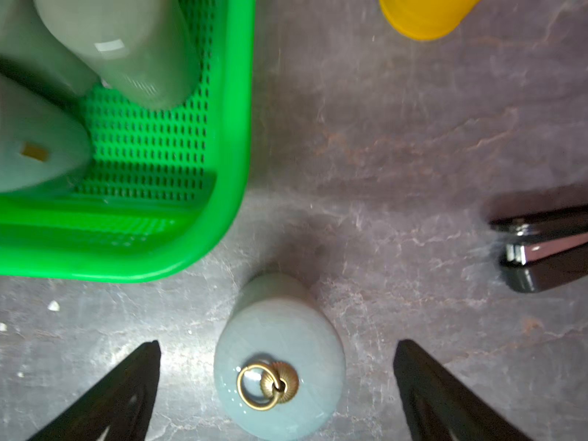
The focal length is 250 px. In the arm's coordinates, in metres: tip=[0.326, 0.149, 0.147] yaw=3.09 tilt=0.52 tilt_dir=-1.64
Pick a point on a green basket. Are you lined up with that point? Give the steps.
Green basket: pixel (115, 267)
Spot straight below the gripper: (273, 313)
Gap right in the picture ≈ -0.088 m
Gap up in the picture ≈ 0.025 m
Picture right, in the arm's axes = (cos(yaw), sin(yaw)) = (cos(3.09), sin(3.09)) = (-0.999, 0.052)
Picture up, in the arm's axes = (-sin(yaw), cos(yaw)) = (-0.052, -0.999)
Move = gap right × picture right + gap up × picture up = -0.088 × (-0.999, 0.052) + 0.025 × (-0.052, -0.999) = (0.087, -0.030) m
Goal = tip + move = (0.326, 0.149) + (0.087, -0.030) = (0.413, 0.119) m
Distance to move = √(0.087² + (-0.030)²) = 0.092 m
Lined up (within 0.02 m)? 0.092 ≥ 0.02, so no
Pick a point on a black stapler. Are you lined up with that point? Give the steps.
Black stapler: pixel (566, 244)
Spot straight below the gripper: (273, 313)
Gap right in the picture ≈ 0.262 m
Gap up in the picture ≈ 0.037 m
Picture right, in the arm's axes = (cos(yaw), sin(yaw)) = (cos(3.09), sin(3.09)) = (-0.999, 0.052)
Picture up, in the arm's axes = (-sin(yaw), cos(yaw)) = (-0.052, -0.999)
Move = gap right × picture right + gap up × picture up = 0.262 × (-0.999, 0.052) + 0.037 × (-0.052, -0.999) = (-0.264, -0.023) m
Goal = tip + move = (0.326, 0.149) + (-0.264, -0.023) = (0.062, 0.126) m
Distance to move = √((-0.264)² + (-0.023)²) = 0.265 m
Lined up (within 0.02 m)? 0.265 ≥ 0.02, so no
